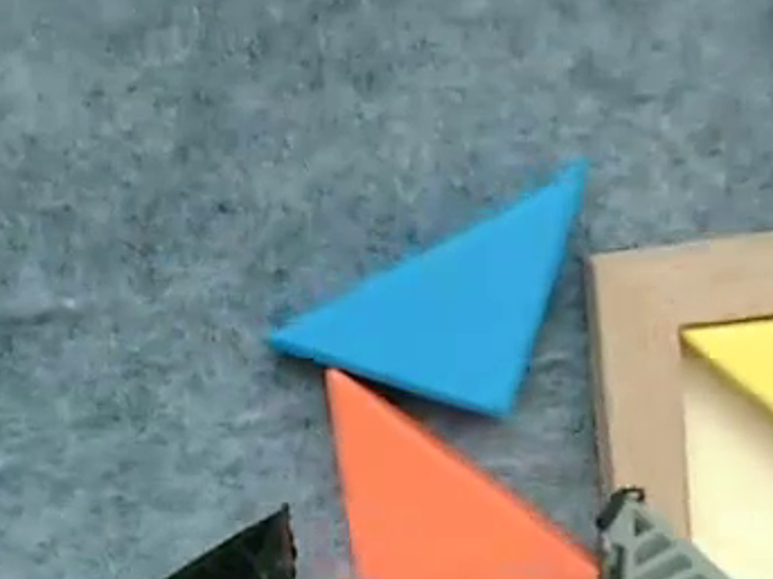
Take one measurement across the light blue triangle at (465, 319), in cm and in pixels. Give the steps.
Physical size: about 2.3 cm
Endpoints: (426, 248), (512, 403)
Apparent size = sqrt((512 - 426)^2 + (403 - 248)^2) = 177 px
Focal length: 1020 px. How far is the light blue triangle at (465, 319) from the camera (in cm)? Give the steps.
Depth = focal length * physical size / apparent size = 1020 * 2.3 / 177 = 13.3 cm
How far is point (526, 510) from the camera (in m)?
0.140
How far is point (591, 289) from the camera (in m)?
0.133
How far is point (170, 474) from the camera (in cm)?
14.9
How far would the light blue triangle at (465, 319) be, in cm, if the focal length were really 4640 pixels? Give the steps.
Depth = focal length * physical size / apparent size = 4640 * 2.3 / 177 = 60.3 cm
